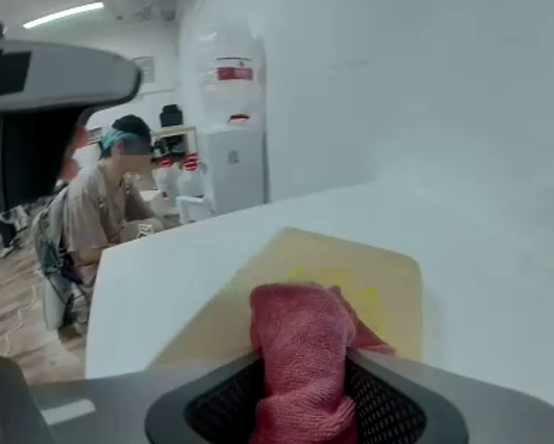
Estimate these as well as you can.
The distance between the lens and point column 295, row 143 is 82 centimetres.
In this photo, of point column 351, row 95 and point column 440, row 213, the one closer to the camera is point column 440, row 213.
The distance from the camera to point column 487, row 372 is 10 centimetres.
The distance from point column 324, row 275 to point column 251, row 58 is 109 centimetres.
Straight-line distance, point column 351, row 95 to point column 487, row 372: 64 centimetres.
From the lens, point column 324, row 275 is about 17 centimetres away.
